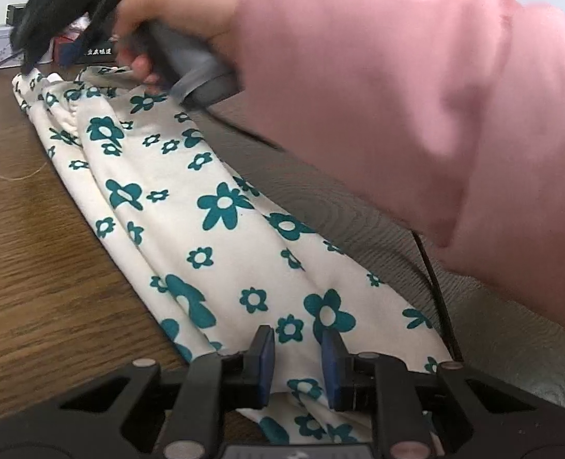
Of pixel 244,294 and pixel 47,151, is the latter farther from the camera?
Yes
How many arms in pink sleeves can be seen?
There is one arm in a pink sleeve.
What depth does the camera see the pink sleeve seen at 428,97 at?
12.2cm
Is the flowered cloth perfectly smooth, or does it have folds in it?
The flowered cloth has folds and creases in it.
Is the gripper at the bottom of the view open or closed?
The gripper is open, with a gap between its fingers.
